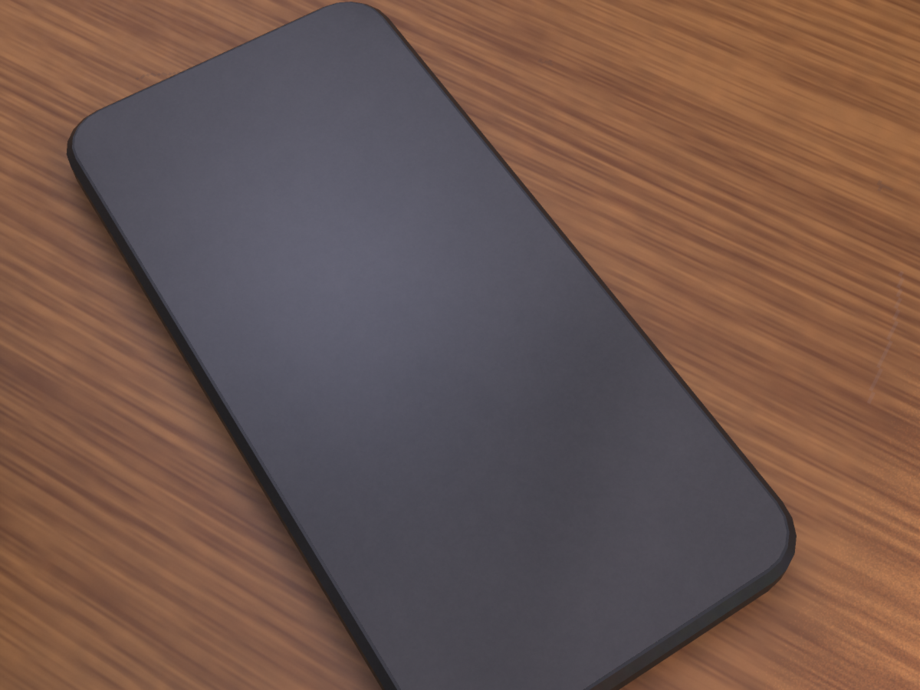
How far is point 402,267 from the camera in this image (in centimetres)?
24.0

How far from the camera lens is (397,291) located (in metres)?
0.237

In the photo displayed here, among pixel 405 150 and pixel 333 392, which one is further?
pixel 405 150

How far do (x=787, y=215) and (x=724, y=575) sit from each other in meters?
0.081

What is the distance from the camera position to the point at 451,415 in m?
0.225

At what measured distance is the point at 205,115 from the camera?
258 millimetres

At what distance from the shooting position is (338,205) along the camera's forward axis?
0.810 feet

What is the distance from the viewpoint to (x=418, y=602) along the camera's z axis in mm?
208

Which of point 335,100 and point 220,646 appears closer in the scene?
point 220,646

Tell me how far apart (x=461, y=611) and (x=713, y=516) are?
46mm

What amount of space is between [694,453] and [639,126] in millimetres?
79

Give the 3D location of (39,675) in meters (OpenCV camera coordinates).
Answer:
(-0.069, 0.055, 0.211)

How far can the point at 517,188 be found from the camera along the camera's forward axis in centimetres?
24.9

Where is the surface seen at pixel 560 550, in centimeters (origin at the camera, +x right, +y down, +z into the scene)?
(1.7, 3.4, 21.2)

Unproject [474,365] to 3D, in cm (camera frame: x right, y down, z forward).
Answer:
(0.3, 0.4, 22.9)

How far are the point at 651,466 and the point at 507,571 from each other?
0.103 ft

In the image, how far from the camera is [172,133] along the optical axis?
25.6 centimetres

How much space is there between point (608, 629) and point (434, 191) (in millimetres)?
92

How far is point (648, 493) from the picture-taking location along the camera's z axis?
21.7 cm

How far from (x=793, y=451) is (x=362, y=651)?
8.5 cm

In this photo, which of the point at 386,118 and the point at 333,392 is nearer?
the point at 333,392
